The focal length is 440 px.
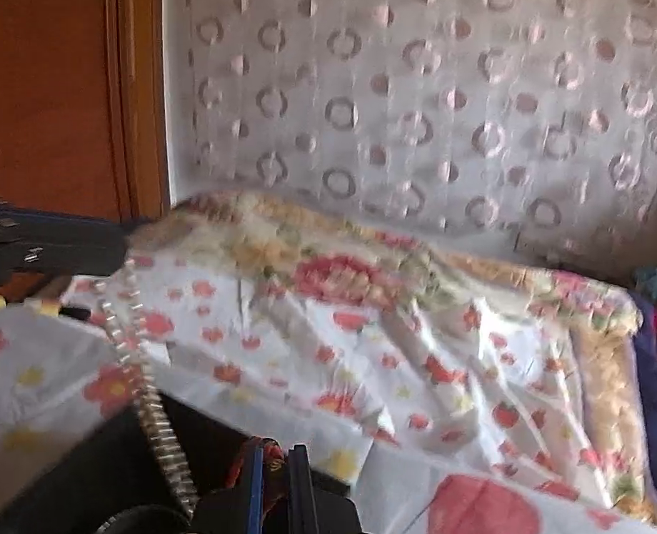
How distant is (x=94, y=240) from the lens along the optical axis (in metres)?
0.134

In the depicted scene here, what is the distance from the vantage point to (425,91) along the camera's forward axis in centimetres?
172.0

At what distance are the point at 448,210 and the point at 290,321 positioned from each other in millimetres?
1283

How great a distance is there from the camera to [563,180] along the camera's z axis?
167.0 cm

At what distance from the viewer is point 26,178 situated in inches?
33.05

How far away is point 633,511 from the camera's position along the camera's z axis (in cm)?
49.2

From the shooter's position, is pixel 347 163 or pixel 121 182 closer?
pixel 121 182

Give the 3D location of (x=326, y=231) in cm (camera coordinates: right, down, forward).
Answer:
(-0.4, -10.0, 125.6)

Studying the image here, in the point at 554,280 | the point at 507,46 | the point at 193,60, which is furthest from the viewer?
the point at 193,60

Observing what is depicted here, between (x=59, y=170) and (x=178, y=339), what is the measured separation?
578 millimetres

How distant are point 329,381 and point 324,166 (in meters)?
1.451

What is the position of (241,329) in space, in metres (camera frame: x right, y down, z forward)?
(-0.164, 0.118, 0.816)

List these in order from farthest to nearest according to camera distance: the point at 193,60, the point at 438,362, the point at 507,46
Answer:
the point at 193,60 → the point at 507,46 → the point at 438,362

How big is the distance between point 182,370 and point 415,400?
457 millimetres

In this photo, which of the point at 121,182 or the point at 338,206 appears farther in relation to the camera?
the point at 338,206

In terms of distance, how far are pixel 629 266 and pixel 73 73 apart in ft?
7.139

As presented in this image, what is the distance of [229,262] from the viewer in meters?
1.028

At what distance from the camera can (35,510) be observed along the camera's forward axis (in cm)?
14.9

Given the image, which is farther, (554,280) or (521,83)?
(521,83)

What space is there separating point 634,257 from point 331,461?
198.5cm

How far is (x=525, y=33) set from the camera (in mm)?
1479

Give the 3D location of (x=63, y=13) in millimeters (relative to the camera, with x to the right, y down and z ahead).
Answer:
(-602, -662, 804)

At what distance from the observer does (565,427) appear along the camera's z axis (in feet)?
1.966
